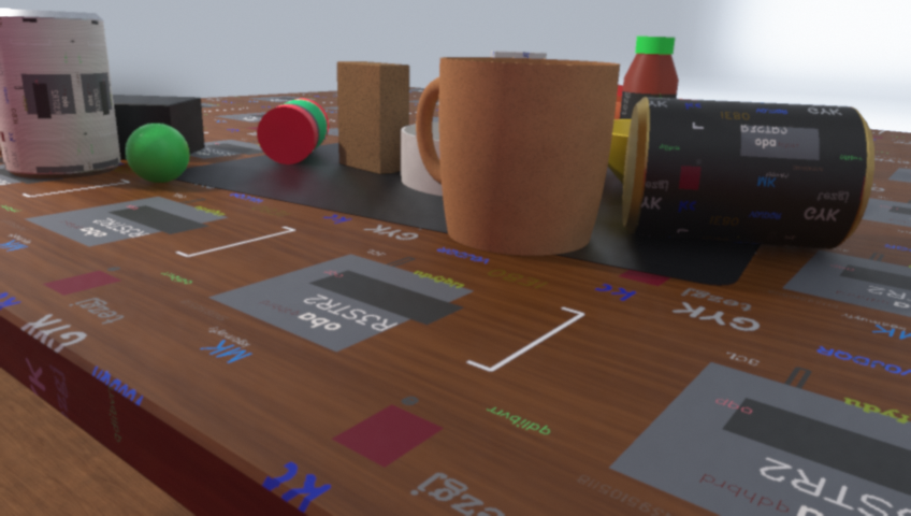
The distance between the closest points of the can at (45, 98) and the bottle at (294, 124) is 10.0 cm.
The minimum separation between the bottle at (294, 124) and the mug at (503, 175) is 15.8 cm.
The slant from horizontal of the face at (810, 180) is 83°.
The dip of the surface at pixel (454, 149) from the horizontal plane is 87°.
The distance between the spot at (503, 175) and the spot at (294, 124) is 27.1 cm.
